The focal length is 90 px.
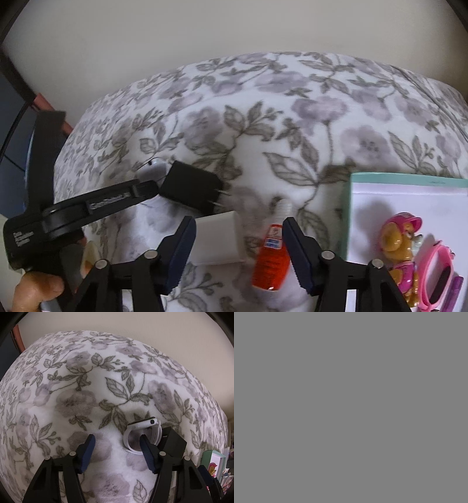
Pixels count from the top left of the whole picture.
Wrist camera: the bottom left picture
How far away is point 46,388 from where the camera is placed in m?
0.138

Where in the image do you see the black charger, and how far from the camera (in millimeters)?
[174,442], 105 millimeters

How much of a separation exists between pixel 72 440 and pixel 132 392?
4.97 inches

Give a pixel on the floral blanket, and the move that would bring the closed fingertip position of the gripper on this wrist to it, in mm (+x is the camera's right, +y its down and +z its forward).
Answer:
(73, 400), offset (-72, -56, 7)

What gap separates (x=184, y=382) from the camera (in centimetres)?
19.1

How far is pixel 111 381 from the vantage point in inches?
6.23

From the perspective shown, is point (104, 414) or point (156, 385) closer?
point (104, 414)

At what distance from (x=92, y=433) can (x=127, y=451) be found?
0.057 metres

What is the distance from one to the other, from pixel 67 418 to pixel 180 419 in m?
0.209

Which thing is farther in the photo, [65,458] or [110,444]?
[110,444]

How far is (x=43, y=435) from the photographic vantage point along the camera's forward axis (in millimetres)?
110

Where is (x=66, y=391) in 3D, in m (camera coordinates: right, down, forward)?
(-0.091, -0.038, 0.141)

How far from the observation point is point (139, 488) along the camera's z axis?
0.336ft

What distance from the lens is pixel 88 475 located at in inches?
4.04

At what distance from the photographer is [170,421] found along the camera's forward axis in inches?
5.75

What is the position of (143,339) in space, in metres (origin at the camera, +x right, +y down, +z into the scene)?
(0.096, -0.259, 0.228)

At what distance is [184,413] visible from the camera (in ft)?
0.515

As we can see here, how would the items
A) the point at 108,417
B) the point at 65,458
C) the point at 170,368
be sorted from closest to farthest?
the point at 65,458 → the point at 108,417 → the point at 170,368

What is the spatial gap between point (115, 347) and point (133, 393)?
0.517ft

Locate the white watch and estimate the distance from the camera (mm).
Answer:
[142,424], 106 mm
